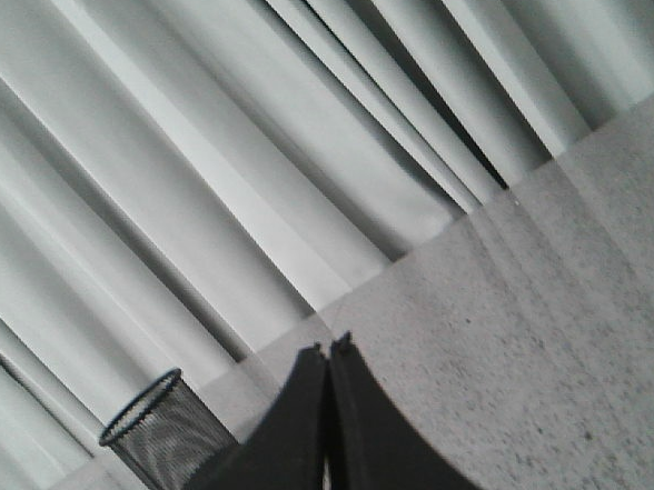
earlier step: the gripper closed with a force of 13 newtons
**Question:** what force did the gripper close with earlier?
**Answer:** it closed with a force of 13 newtons.

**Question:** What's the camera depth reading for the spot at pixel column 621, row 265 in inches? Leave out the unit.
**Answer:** 13.5

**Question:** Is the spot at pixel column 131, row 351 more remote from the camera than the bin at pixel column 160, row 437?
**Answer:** yes

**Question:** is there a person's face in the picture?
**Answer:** no, there's no face in the picture.

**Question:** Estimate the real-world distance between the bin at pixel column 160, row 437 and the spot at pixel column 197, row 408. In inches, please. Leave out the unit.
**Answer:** 1.6

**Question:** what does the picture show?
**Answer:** it's a tilted view of a speckled grey surface with a dark mesh container at the lower left, a pale pleated curtain behind, and dark gripper fingers at the bottom.

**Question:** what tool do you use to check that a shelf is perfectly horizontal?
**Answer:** a spirit level

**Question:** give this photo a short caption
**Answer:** black mesh holder by a pale curtain

